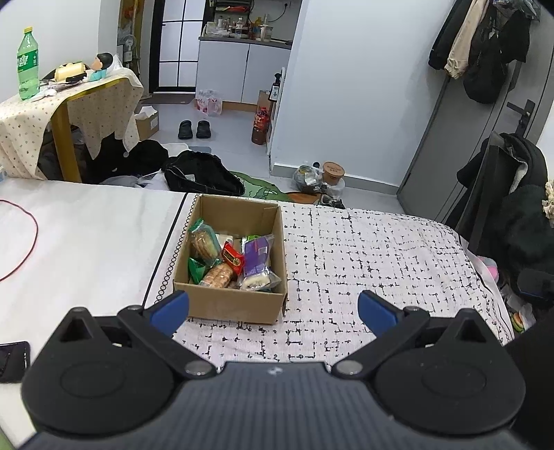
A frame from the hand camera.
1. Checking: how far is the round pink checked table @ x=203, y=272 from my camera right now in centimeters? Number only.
no round pink checked table in this image
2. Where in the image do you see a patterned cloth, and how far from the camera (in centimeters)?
x=364, y=256, 54.6 centimeters
